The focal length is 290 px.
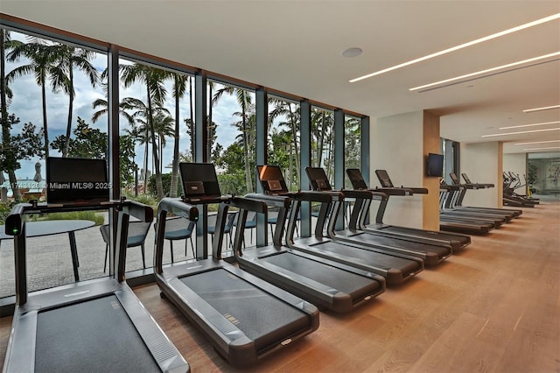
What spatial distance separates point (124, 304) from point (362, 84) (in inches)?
180

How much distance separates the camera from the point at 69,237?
10.9ft

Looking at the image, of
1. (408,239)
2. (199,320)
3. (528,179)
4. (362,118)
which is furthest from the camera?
(528,179)

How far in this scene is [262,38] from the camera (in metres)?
3.26

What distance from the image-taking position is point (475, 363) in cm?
212

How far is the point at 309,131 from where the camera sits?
6.05m

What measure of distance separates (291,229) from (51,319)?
3.27 metres

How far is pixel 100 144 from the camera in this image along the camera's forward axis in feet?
11.9

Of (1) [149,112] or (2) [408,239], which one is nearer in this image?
(1) [149,112]

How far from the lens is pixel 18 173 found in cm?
313

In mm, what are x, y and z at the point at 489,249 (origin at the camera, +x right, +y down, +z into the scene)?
(3924, 1171, 5344)

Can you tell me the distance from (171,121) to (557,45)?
5.09 metres

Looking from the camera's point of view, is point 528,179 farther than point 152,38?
Yes

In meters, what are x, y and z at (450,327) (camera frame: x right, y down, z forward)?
(1.55, 1.29, 2.61)

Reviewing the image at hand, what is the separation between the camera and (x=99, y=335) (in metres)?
2.12

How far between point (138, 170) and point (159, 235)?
1164 mm

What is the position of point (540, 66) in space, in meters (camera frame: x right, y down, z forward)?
(3.65, -1.69, 4.00)

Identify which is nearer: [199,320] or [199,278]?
[199,320]

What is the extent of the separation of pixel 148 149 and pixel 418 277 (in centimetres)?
417

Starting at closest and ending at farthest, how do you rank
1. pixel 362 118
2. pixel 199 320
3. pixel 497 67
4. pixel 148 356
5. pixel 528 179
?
pixel 148 356 → pixel 199 320 → pixel 497 67 → pixel 362 118 → pixel 528 179

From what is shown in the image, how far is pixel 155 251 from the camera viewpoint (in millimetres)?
3359

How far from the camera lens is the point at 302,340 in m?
2.43

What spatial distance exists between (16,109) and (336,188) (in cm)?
586
